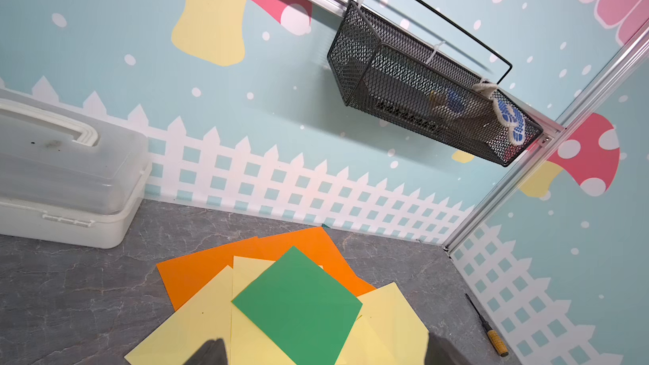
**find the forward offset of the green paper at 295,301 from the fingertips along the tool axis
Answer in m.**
0.31 m.

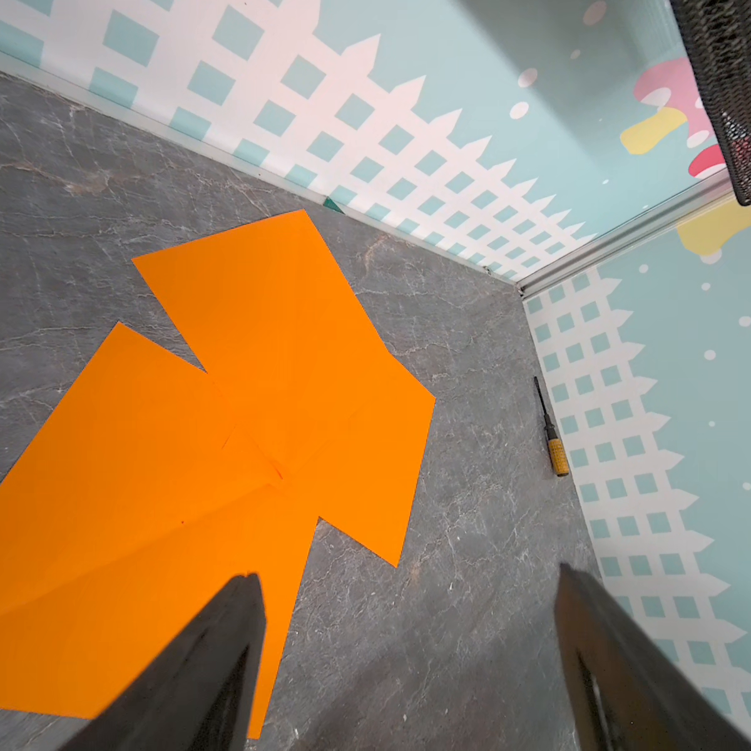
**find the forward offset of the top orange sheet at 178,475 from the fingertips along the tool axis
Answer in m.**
0.16 m.

